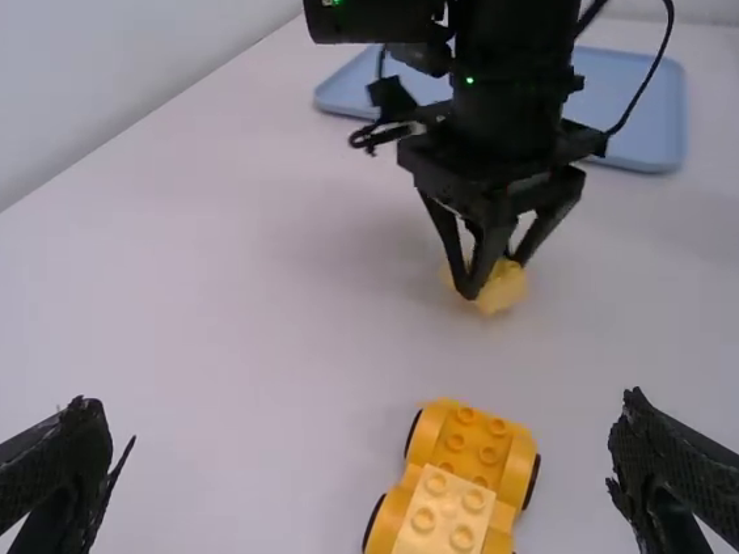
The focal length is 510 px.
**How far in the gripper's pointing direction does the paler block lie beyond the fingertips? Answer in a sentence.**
For the fingertips to be even with the paler block, the arm must advance 6.7cm.

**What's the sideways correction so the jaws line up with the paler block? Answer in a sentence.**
The side offset from the fingertips to the paler block works out to 3.7cm to the right.

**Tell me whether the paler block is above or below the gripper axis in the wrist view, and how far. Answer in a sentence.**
Seen from the wrist camera, the paler block sits off the gripper axis vertically, at 11.5cm down.

